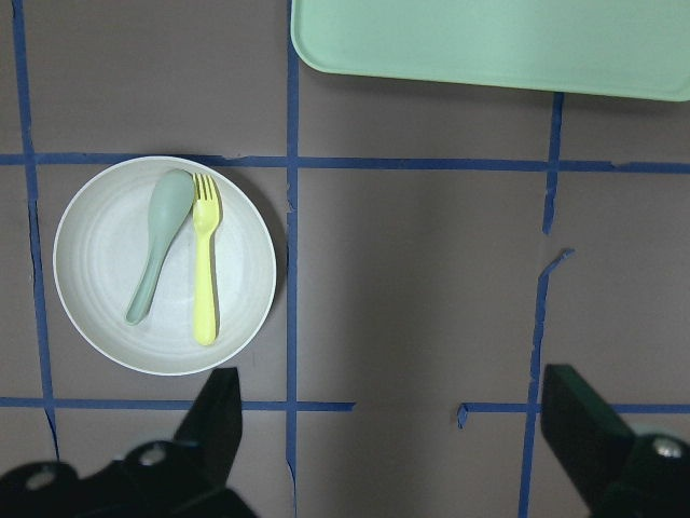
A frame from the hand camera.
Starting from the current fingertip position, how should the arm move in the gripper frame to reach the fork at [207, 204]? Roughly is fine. left: 150 mm, then up: 24 mm, then forward: 302 mm
